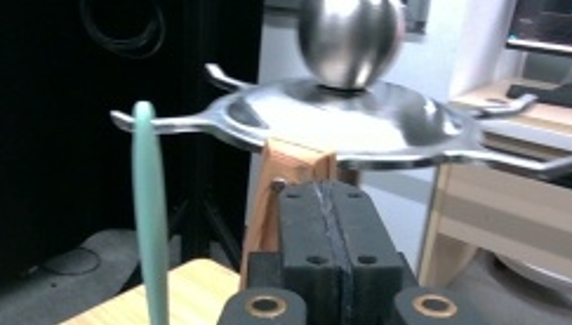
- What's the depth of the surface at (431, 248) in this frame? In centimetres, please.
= 162.1
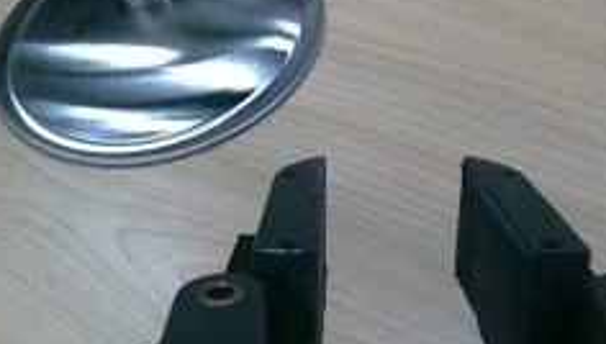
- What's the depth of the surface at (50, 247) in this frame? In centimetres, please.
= 19.9
